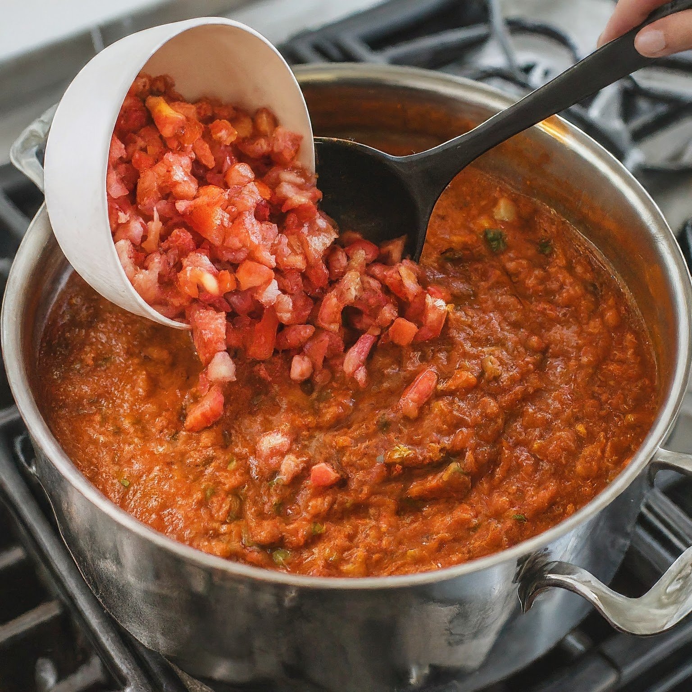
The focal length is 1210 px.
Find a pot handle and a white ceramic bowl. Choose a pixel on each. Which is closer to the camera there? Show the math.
Pot handle: pixel (32, 147), depth ≈ 51.6 cm
White ceramic bowl: pixel (97, 114), depth ≈ 44.3 cm
Compare the depths: 44.3 < 51.6
Closer to the camera: white ceramic bowl
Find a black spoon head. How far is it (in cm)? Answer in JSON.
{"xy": [367, 193], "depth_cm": 54.6}
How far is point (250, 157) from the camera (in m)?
0.528
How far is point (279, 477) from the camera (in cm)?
48.4
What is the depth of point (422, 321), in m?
0.526
